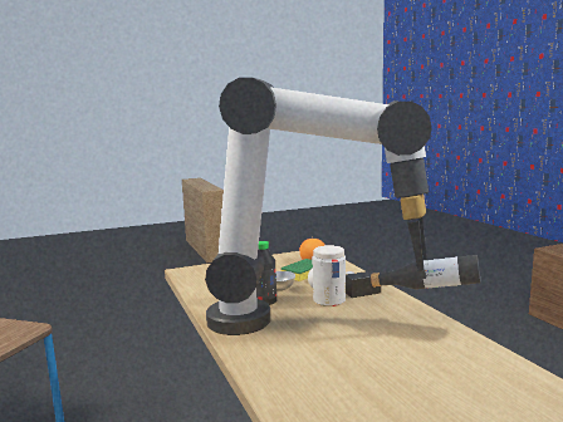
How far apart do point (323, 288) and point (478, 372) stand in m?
0.43

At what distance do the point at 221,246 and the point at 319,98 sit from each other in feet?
1.21

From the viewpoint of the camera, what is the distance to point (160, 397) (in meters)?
2.34

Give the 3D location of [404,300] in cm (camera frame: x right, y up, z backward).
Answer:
(30.2, -22.2, -129.5)

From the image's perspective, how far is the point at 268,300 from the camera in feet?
4.27

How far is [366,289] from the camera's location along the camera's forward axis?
133.6cm

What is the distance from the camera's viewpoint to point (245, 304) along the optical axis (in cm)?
116.2

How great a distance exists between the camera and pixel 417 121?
105.8 cm

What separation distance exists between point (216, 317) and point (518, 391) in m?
0.62

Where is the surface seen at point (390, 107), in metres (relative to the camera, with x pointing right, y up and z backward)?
(0.216, 0.206, -1.059)

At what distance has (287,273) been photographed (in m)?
1.45

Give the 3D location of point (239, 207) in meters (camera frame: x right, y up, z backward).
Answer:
(-0.085, 0.006, -1.112)

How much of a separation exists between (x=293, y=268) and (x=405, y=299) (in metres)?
0.34

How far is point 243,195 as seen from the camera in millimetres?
1107

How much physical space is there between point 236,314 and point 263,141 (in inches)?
14.75

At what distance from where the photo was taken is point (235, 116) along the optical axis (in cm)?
105.8

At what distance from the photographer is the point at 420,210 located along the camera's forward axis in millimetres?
1086
